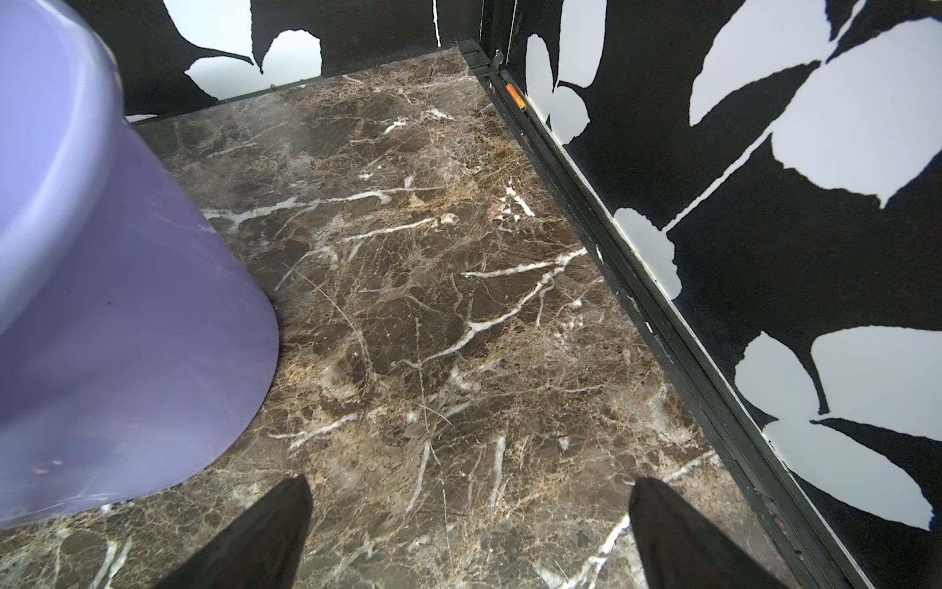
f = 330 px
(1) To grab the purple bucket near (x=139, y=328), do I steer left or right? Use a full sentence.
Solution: Aligning the TCP with the purple bucket near (x=139, y=328) requires a shift to the left.
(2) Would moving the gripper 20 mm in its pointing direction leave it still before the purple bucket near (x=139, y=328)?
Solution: Yes.
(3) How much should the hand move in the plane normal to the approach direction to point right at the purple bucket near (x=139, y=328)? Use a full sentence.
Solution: To line the gripper up with the purple bucket near (x=139, y=328) in its own frame, it should move 133 mm to the left and 20 mm up.
